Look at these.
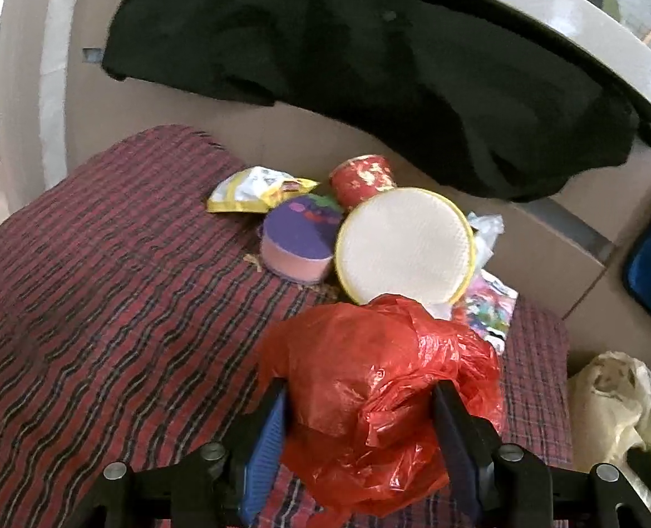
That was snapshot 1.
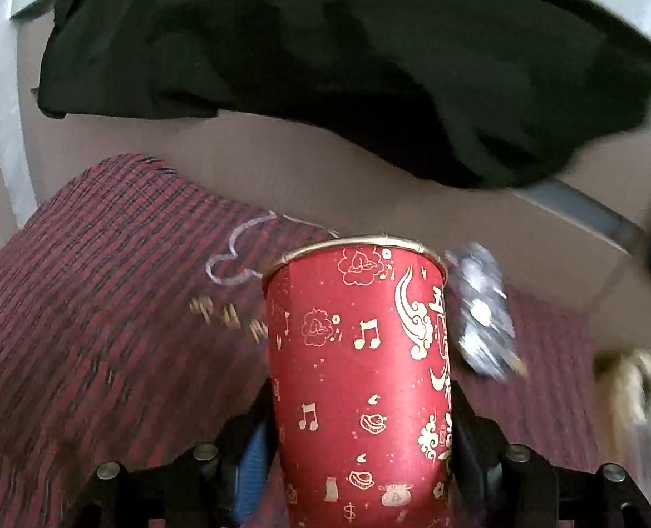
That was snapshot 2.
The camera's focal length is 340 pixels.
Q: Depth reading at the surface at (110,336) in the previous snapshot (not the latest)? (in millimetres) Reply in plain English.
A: The surface at (110,336) in the previous snapshot (not the latest) is at a depth of 194 mm.
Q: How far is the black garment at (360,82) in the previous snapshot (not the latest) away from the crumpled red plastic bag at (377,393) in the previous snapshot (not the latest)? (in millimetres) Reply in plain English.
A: The actual distance between the black garment at (360,82) in the previous snapshot (not the latest) and the crumpled red plastic bag at (377,393) in the previous snapshot (not the latest) is close to 292 mm.
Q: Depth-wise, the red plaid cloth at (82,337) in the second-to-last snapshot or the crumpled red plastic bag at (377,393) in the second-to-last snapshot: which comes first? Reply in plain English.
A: Checking the red plaid cloth at (82,337) in the second-to-last snapshot against the crumpled red plastic bag at (377,393) in the second-to-last snapshot, the one with less depth is the crumpled red plastic bag.
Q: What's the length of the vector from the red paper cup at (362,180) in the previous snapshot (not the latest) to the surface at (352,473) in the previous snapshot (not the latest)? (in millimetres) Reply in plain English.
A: Taking depth into account, the red paper cup at (362,180) in the previous snapshot (not the latest) and the surface at (352,473) in the previous snapshot (not the latest) are 267 mm apart.
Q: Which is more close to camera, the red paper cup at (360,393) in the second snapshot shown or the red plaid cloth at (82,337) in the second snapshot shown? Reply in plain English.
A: When the red paper cup at (360,393) in the second snapshot shown and the red plaid cloth at (82,337) in the second snapshot shown are compared by distance to the camera, the closer is the red paper cup.
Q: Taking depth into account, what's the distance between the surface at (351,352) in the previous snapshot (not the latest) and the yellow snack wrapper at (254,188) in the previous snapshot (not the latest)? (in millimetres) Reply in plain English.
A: The distance from the surface at (351,352) in the previous snapshot (not the latest) to the yellow snack wrapper at (254,188) in the previous snapshot (not the latest) is 240 mm.
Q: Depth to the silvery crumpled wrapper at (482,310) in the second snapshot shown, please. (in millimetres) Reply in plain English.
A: The distance from the camera to the silvery crumpled wrapper at (482,310) in the second snapshot shown is 229 mm.
